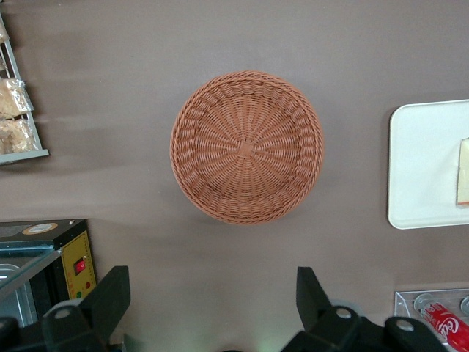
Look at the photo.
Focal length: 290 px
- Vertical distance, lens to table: 0.60m
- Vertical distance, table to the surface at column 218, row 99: 0.02m
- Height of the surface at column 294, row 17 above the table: 0.00m
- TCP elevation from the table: 0.45m
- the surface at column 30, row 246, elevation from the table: 0.12m
